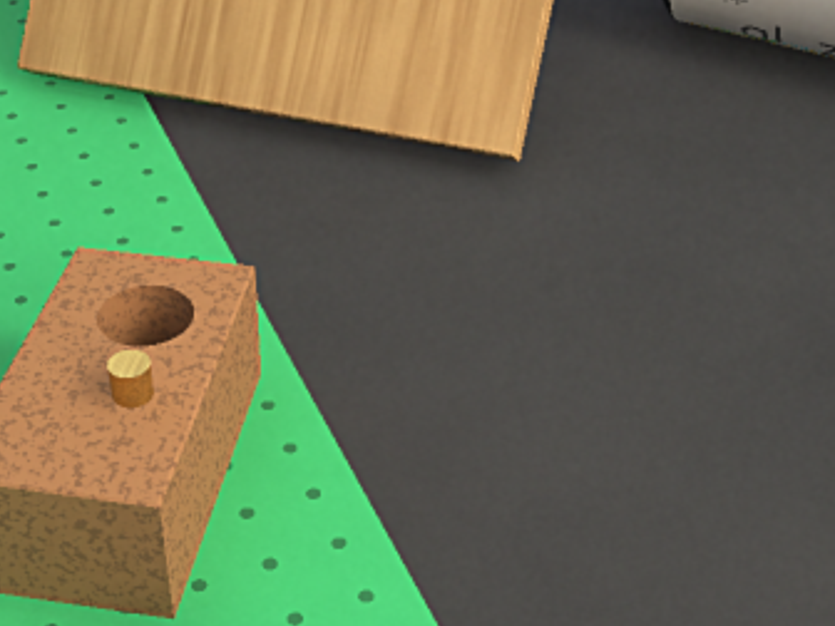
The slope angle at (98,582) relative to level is 90 degrees.
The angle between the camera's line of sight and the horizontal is 39 degrees.
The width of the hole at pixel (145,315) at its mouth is 2 cm.
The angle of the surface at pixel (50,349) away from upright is 90 degrees.
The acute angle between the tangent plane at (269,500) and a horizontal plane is 0 degrees.
